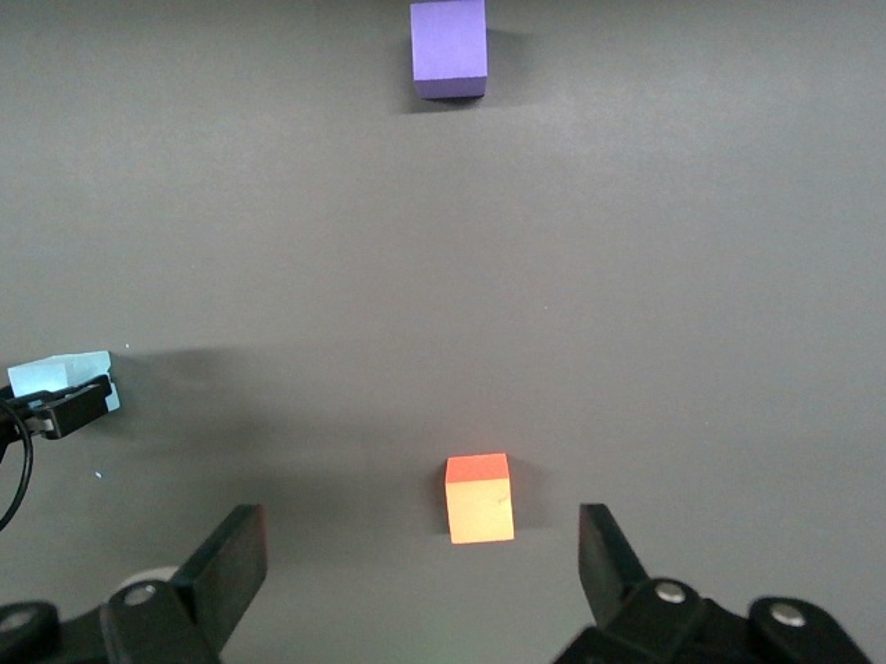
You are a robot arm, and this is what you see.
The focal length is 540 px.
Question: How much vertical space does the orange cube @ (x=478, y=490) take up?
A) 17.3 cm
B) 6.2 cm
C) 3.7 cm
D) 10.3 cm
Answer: B

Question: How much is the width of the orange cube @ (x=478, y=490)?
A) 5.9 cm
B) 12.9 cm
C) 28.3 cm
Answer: A

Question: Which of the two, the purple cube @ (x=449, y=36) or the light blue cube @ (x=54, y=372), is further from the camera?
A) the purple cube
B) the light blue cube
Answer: B

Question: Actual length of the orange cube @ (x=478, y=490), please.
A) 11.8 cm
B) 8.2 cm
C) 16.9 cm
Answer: B

